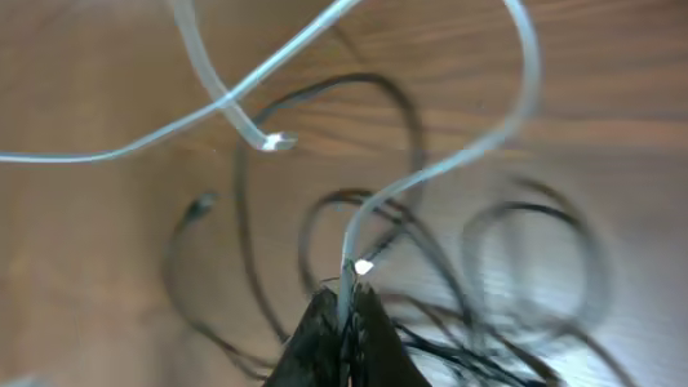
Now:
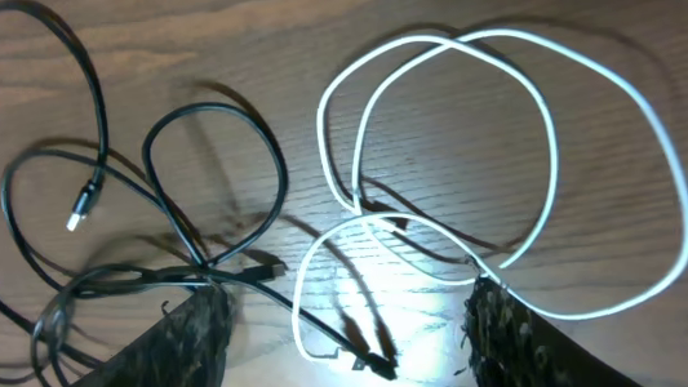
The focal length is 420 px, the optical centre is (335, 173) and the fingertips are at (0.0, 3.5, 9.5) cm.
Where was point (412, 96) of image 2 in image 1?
out of view
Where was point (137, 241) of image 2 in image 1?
[409, 303]
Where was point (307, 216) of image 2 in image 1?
[611, 343]
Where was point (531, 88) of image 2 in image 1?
out of view
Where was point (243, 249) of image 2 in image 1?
[520, 351]
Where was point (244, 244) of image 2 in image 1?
[523, 346]
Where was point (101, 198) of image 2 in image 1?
[391, 253]
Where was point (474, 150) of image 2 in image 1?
out of view
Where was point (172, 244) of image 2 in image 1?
[441, 317]
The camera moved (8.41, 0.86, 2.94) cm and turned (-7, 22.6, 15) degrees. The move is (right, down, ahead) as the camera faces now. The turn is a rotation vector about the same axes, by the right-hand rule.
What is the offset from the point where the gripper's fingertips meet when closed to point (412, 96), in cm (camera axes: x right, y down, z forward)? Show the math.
In image 1: out of view, so can't triangulate
Depth by eye ≈ 21.8 cm
Right of the camera = (x - centre x) · depth / focal length = (412 - 335) · 21.8 / 420 = 4.0 cm
Down from the camera = (y - centre y) · depth / focal length = (96 - 173) · 21.8 / 420 = -4.0 cm
From the fingertips = (right, down, depth) - fingertips = (4.0, -4.0, 21.8) - (0.0, 3.5, 9.5) = (4.0, -7.5, 12.3) cm
Would closing now pinch that exact spot? no
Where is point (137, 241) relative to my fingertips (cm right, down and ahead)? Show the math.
In image 1: (409, 303)
Lens distortion: small
Corrected for the turn = (409, 303) rotated by (7, -22.6, -15) degrees = (267, 247)
Disparity in x = 267 - 137 = 130 px
Pixels from centre = 267 - 335 = -68 px
Depth = (focal length · move right - pixels from centre · move ahead) / disparity = (420 · 8.41 - (-68) · 2.94) / 130 = (3532.2 - (-199.92)) / 130 = 3732.12 / 130 = 28.7 cm
Right of the camera = (x - centre x) · depth / focal length = (137 - 335) · 28.7 / 420 = -13.5 cm
Down from the camera = (y - centre y) · depth / focal length = (241 - 173) · 28.7 / 420 = 4.6 cm
From the fingertips = (right, down, depth) - fingertips = (-13.5, 4.6, 28.7) - (0.0, 3.5, 9.5) = (-13.5, 1.1, 19.2) cm
Would closing now pinch that exact spot? no
